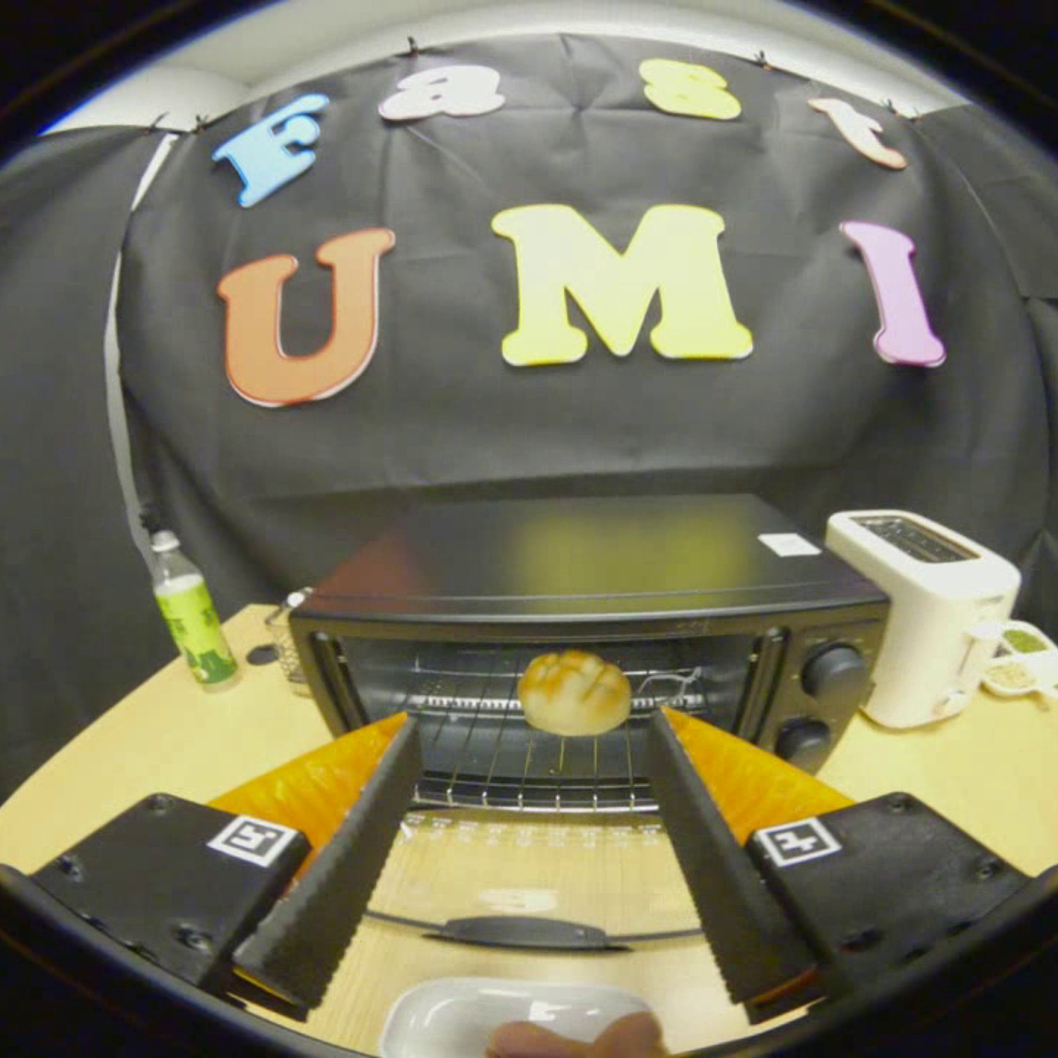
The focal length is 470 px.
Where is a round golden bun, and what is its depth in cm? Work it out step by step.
Position in the image: (573, 692)
Endpoints: (517, 693), (631, 693)
Size in the image = 631 − 517 = 114 px
True size ≈ 7.2 cm
Distance from the camera = focal length × true size ÷ size in the image = 470 × 7.2 ÷ 114 = 29.7 cm
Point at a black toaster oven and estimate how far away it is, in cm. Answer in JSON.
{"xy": [598, 617], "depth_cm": 21.0}
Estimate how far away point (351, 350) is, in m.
0.580
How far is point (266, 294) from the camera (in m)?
0.551
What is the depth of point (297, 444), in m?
0.607
